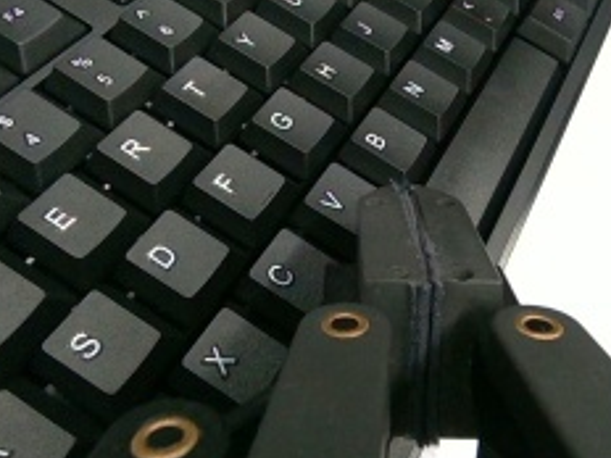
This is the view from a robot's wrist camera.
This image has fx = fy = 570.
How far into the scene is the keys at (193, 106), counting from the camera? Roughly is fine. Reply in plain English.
Roughly 12 cm.
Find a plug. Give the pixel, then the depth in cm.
The camera can't see the plug from here.
